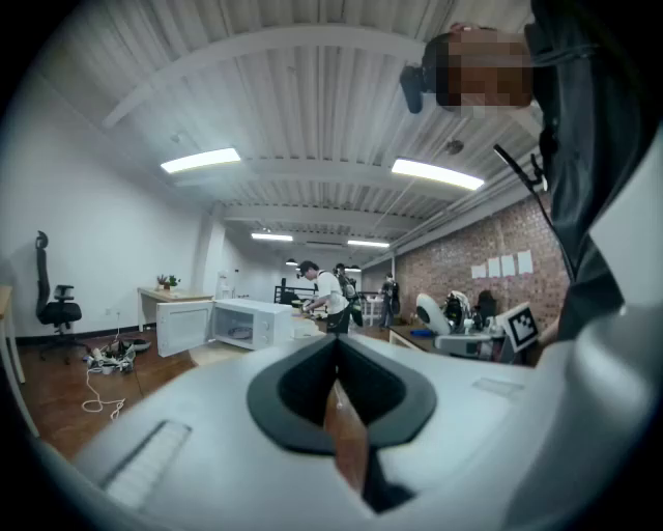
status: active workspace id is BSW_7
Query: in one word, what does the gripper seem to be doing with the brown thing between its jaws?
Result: holding
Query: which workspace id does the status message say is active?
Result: the active workspace id is BSW_7.
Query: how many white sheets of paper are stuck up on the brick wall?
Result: there are four sheets of paper on the brick wall.
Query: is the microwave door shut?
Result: no, it's open.
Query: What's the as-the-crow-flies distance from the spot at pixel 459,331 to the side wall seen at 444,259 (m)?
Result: They're about 2.45m apart.
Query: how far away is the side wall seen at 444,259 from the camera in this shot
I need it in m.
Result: Its depth is about 2.99m.
